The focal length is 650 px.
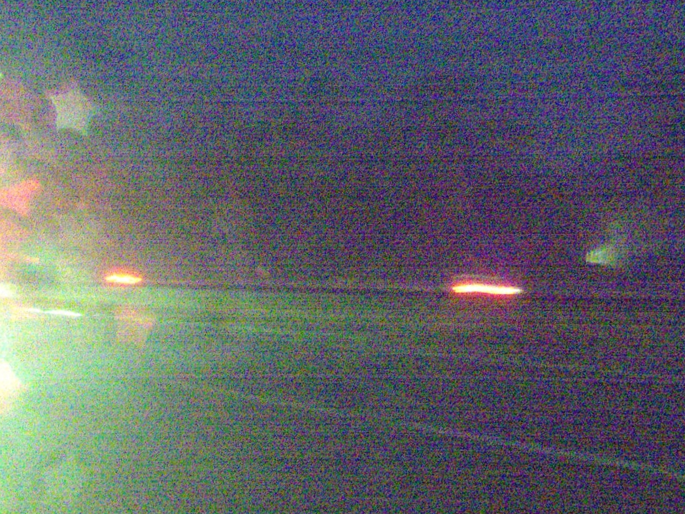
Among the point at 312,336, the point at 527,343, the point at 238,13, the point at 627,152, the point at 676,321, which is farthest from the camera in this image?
the point at 627,152

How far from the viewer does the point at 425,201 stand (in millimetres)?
53382

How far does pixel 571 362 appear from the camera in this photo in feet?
31.2

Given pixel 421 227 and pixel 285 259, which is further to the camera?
pixel 285 259

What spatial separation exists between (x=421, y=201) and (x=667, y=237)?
1711cm

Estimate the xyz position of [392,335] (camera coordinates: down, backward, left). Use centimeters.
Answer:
(131, -1137, -82)

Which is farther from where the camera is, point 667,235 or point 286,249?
point 286,249

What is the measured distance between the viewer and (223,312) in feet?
45.5

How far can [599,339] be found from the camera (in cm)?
965

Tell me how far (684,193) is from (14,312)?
4488cm

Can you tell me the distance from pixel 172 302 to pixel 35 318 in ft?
15.9

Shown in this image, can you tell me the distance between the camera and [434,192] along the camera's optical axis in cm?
5476

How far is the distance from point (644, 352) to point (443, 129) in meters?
46.5

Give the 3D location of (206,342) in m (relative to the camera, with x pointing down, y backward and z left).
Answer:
(1.48, -11.45, 2.45)

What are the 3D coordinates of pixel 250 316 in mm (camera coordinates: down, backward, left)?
(1202, -13350, 1919)

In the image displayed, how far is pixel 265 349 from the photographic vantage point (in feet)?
35.5

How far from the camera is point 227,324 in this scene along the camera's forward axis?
44.5 ft

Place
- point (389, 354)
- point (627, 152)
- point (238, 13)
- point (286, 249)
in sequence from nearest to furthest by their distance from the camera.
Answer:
1. point (238, 13)
2. point (389, 354)
3. point (627, 152)
4. point (286, 249)

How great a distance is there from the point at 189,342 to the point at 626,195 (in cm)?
4167

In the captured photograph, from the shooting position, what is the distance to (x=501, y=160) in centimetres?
5474

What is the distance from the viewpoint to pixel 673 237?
47935mm

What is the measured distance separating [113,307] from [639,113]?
4352 centimetres

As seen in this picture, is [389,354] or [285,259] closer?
[389,354]
